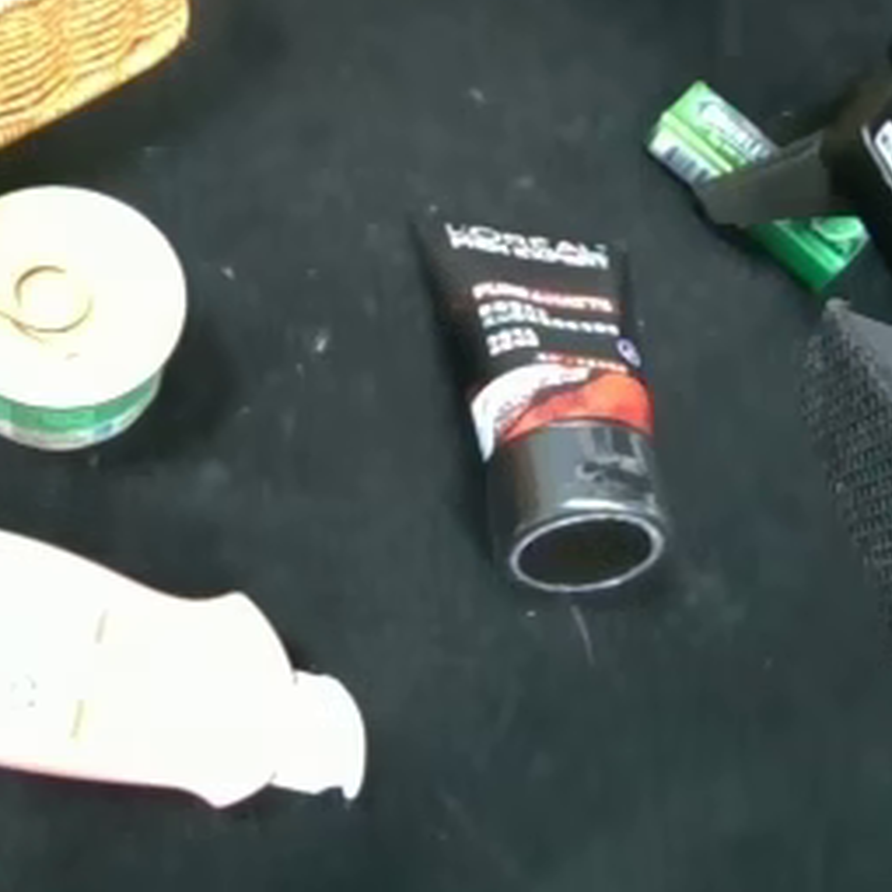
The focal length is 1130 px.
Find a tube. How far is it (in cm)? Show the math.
Pixel: (533, 295)
Edges: (473, 415), (643, 373)
Size in pixels = √((643 − 473)² + (415 − 373)²) = 175 px
True size ≈ 4.9 cm
Depth = focal length × true size ÷ size in pixels = 1130 × 4.9 ÷ 175 = 31.6 cm
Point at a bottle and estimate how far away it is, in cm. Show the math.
Pixel: (103, 683)
Edges: (132, 781), (171, 600)
Size in pixels = √((171 − 132)² + (781 − 600)²) = 185 px
True size ≈ 4.3 cm
Depth = focal length × true size ÷ size in pixels = 1130 × 4.3 ÷ 185 = 26.3 cm
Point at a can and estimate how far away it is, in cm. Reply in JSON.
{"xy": [57, 281], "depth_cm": 29.7}
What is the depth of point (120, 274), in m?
0.300
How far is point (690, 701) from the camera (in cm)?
32.0
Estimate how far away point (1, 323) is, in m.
0.289
